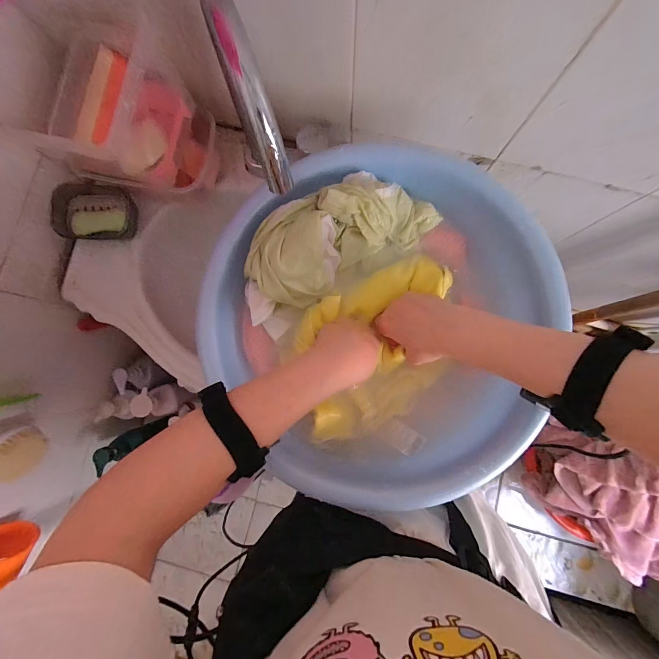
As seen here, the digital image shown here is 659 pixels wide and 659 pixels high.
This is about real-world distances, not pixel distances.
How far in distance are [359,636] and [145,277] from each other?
0.53 metres

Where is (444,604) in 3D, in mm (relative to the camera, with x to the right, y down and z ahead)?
(77, 182, 226)

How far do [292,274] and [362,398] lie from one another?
0.546 feet

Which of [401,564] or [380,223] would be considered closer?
[401,564]

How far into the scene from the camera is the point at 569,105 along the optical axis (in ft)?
1.15

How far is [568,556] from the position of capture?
41.11 inches

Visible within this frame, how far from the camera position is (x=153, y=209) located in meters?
0.53

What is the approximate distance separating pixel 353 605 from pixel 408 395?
0.21 meters

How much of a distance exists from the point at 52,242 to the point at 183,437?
17.75 inches

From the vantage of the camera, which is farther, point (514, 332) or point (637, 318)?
point (637, 318)

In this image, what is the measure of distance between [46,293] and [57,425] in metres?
0.24

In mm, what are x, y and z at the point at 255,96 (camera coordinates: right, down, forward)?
(-55, -173, 253)

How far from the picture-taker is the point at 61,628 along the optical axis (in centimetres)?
15.8

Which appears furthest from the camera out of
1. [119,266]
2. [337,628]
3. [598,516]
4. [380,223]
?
[598,516]

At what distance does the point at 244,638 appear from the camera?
0.29m

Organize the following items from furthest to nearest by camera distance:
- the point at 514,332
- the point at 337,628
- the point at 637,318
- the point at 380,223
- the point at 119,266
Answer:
1. the point at 637,318
2. the point at 119,266
3. the point at 380,223
4. the point at 514,332
5. the point at 337,628

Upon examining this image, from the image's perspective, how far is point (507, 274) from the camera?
1.238ft

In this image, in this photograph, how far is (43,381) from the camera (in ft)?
1.81

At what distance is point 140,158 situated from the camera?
16.22 inches

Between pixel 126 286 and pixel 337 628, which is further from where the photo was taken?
pixel 126 286

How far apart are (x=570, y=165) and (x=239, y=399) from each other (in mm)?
499

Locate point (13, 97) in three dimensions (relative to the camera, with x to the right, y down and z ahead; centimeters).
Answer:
(-37.5, -27.5, 40.5)

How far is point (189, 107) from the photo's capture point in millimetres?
452
